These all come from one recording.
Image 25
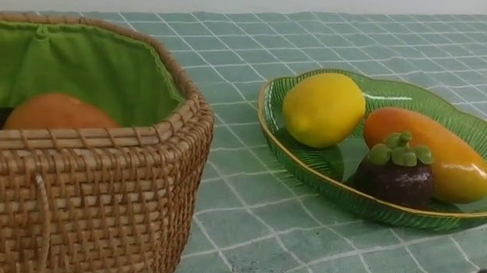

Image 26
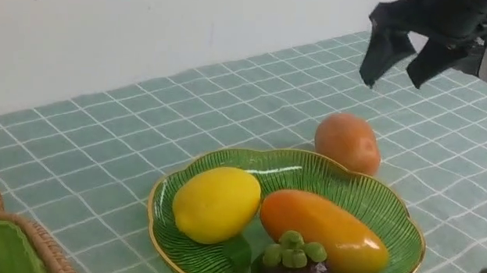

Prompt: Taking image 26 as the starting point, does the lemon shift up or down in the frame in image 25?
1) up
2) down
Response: 1) up

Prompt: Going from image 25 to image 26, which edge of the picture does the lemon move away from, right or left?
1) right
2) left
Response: 1) right

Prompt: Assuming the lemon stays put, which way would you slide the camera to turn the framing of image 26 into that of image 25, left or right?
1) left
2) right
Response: 1) left

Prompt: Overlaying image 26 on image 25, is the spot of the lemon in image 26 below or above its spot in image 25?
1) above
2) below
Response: 2) below

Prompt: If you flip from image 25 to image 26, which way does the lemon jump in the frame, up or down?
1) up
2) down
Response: 2) down

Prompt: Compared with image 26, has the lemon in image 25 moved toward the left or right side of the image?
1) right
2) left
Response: 1) right

